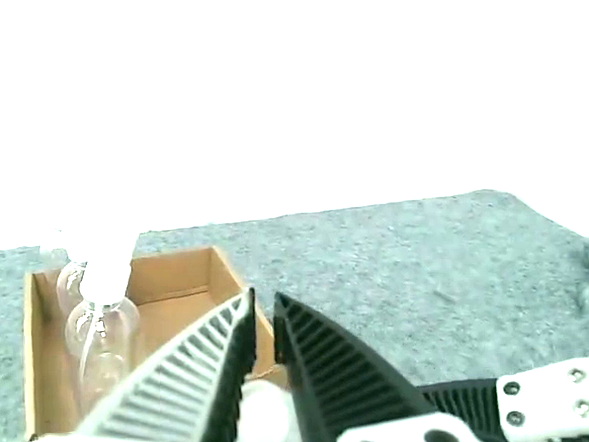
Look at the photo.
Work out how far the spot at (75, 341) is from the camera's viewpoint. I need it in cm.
approximately 27.3 cm
